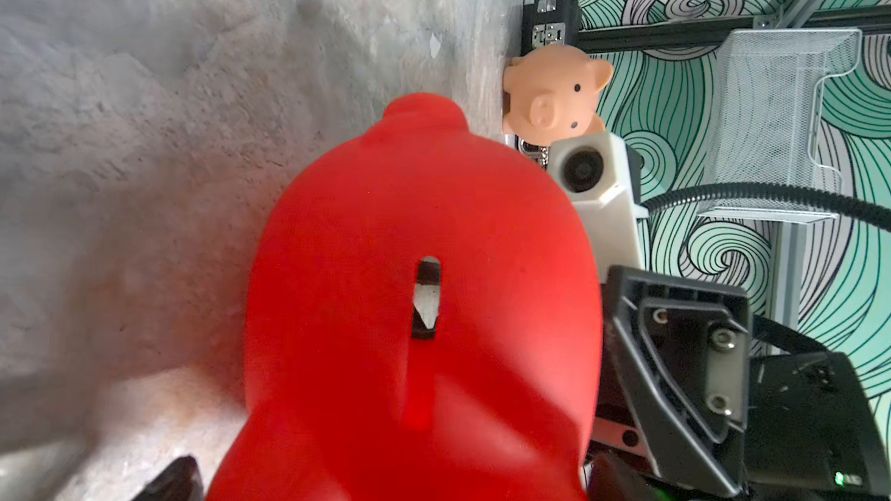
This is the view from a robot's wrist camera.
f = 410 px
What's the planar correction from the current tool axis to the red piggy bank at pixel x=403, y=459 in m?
0.003 m right / 0.019 m up.
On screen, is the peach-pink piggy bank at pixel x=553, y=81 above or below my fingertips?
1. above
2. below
1
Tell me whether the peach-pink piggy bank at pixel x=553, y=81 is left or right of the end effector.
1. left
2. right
2
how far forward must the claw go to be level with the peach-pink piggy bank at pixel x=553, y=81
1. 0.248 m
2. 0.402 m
2
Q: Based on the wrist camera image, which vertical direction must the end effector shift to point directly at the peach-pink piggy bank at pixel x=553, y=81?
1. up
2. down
1
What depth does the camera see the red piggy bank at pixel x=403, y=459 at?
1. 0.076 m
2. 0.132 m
1
